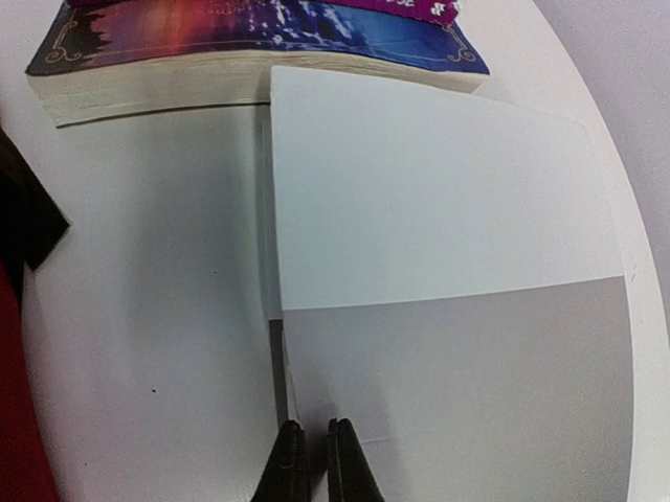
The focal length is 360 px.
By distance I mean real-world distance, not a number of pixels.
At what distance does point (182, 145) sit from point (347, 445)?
0.130 meters

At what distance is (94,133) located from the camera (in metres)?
0.132

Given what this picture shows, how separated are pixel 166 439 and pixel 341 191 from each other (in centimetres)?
11.5

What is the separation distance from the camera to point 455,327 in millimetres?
132

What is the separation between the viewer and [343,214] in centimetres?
13.0

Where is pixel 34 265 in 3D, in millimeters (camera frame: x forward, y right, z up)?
(113, -119, -5)

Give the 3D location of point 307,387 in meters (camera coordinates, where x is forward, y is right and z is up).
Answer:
(0.116, -0.007, -0.046)

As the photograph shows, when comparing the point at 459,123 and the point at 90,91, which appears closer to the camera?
the point at 90,91

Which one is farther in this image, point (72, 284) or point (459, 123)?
point (459, 123)

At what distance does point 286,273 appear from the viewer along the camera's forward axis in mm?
122

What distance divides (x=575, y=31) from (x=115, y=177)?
41.5cm

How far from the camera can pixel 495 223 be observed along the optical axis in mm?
146

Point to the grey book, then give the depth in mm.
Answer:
(450, 314), 133 mm

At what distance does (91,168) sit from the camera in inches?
5.05

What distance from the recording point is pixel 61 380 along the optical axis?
0.107m

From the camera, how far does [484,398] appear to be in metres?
0.129

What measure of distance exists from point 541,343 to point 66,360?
200 millimetres
